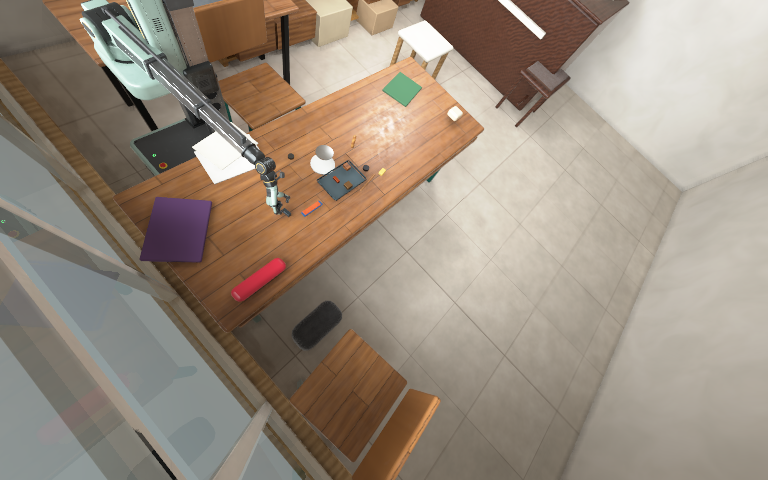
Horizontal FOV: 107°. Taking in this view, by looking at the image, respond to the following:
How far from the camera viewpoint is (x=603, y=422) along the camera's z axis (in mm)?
2269

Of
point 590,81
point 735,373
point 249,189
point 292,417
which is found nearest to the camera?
point 249,189

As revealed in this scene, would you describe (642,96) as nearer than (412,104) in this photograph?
No

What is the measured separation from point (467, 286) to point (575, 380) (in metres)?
1.244

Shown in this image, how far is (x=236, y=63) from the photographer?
2.739 meters

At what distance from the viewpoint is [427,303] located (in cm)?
238.8

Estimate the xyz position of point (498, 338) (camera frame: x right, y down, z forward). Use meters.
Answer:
(0.982, 0.845, 2.452)

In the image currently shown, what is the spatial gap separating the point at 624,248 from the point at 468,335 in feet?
7.797

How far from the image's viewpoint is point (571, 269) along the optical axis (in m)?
2.965

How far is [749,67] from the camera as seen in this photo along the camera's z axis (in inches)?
120.40

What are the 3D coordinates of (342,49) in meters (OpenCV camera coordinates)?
(-0.466, -2.140, 3.211)

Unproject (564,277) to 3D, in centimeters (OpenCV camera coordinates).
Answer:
(183.2, 38.1, 290.0)

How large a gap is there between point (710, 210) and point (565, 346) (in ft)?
8.530

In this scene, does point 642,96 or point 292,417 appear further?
point 642,96

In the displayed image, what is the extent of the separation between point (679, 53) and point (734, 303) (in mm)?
2969

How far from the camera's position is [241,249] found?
55.29 inches

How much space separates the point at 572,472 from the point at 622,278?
203.2cm

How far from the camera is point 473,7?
3.351 m

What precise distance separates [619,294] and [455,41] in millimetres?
3593

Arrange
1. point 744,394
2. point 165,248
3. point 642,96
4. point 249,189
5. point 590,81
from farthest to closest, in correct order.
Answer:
point 590,81 > point 642,96 > point 744,394 > point 249,189 > point 165,248

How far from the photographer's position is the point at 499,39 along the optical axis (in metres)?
3.361

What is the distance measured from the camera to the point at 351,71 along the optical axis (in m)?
3.125

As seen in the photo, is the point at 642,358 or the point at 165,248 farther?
the point at 642,358
